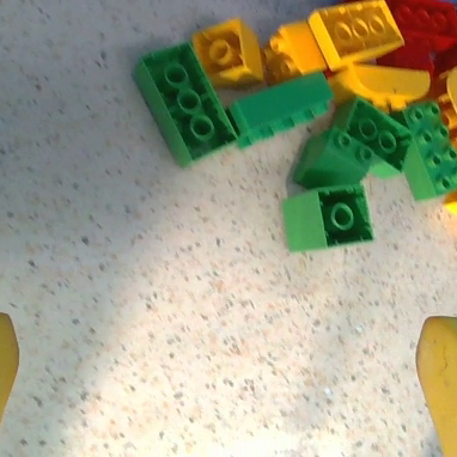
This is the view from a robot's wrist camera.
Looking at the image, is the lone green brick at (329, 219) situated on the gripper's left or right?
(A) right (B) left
A
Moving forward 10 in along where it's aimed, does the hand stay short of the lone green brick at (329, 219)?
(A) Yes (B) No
B
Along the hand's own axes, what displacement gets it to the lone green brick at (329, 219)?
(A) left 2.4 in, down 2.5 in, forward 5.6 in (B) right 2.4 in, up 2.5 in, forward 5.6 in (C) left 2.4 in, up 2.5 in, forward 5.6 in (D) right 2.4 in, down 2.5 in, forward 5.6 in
D
